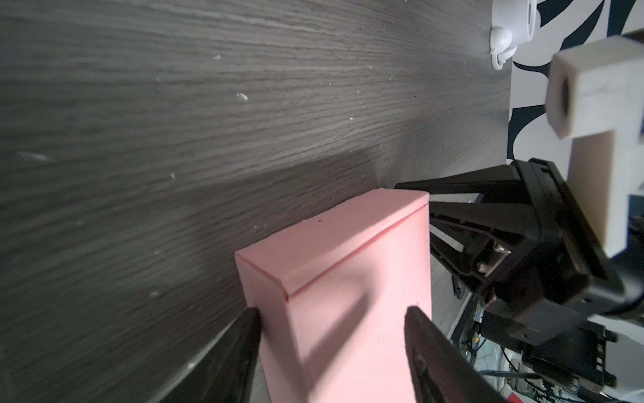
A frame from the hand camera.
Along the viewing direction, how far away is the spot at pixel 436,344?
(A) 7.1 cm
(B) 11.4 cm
A
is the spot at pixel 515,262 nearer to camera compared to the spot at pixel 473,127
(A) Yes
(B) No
A
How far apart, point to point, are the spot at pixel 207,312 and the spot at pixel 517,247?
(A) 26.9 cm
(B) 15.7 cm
B
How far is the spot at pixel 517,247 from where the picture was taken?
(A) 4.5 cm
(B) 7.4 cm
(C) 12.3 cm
C
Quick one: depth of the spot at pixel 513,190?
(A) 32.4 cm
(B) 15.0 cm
B
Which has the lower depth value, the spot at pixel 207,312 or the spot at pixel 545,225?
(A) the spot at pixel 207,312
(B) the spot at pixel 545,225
A
